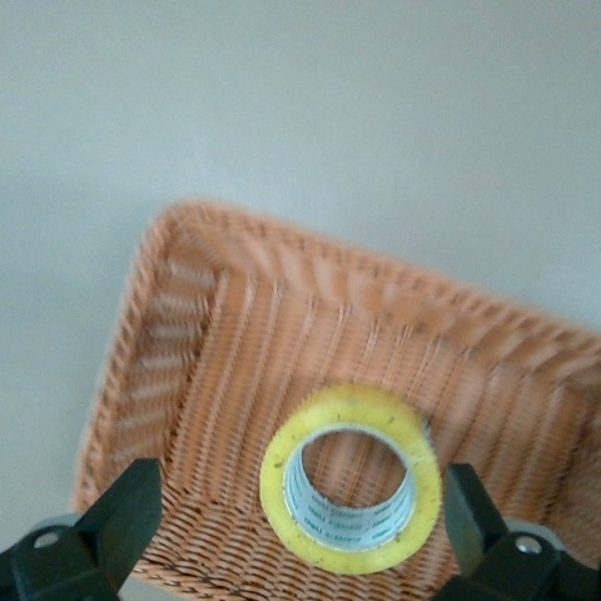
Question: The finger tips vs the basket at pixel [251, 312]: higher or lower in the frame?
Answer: lower

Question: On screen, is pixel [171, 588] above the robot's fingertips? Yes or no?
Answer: no

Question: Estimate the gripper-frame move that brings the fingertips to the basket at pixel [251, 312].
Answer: 5.0 cm left / 4.1 cm up / 19.0 cm forward

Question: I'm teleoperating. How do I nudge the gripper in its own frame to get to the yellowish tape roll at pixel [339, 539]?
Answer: 1.4 cm right / 10.2 cm down / 14.2 cm forward

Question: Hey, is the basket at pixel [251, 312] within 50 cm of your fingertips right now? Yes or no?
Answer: yes

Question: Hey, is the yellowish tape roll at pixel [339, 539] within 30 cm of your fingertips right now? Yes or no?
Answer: yes

